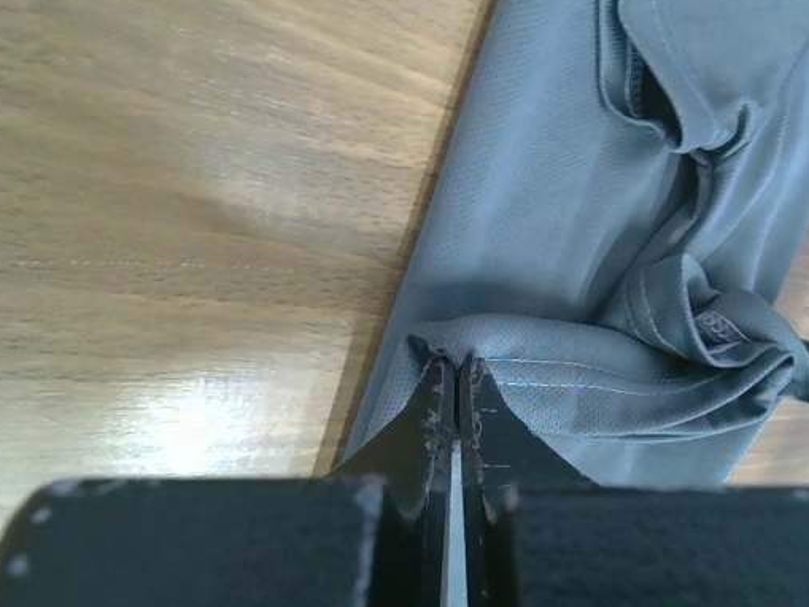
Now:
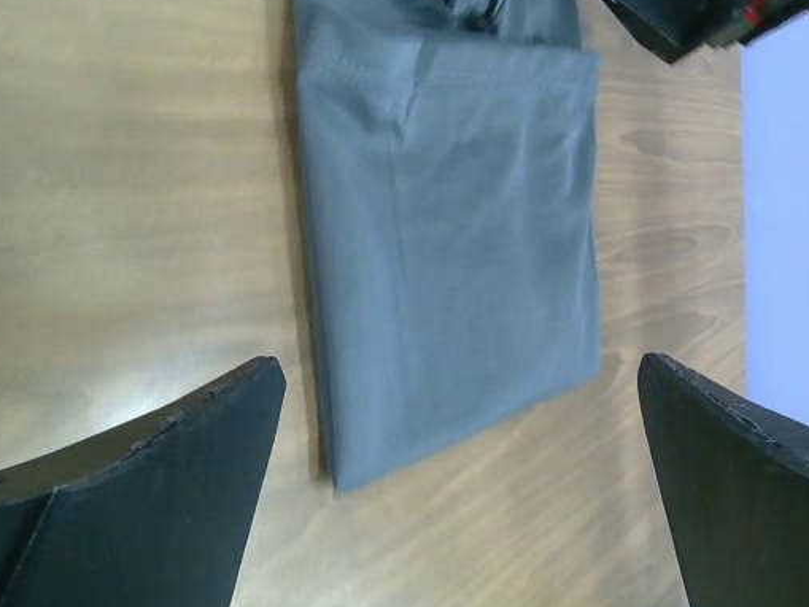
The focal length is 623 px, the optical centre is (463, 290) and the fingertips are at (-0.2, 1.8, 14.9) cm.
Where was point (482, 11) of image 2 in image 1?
[709, 150]
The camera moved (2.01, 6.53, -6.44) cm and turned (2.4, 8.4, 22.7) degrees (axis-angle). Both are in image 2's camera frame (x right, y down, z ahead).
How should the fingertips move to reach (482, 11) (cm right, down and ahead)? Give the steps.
Same point in image 1: (709, 150)
Lens distortion: small
Without the rotation = (709, 150) rotated by (-2.4, -8.4, -22.7) degrees = (545, 119)
Parallax in y = 119 - 11 = 108 px
Pixels from centre = 119 - 290 = -171 px
Depth = (focal length * move down - pixels from centre * move ahead) / parallax = (623 * 6.53 - (-171) * (-6.44)) / 108 = (4068.19 - 1101.24) / 108 = 2966.95 / 108 = 27.5 cm
Right of the camera = (x - centre x) * depth / focal length = (482 - 463) * 27.5 / 623 = 0.8 cm
Down from the camera = (y - centre y) * depth / focal length = (11 - 290) * 27.5 / 623 = -12.3 cm
Offset = (right, down, depth) - fingertips = (0.8, -12.3, 27.5) - (-0.2, 1.8, 14.9) = (1.0, -14.1, 12.6) cm
Is that point where the fingertips would close? no
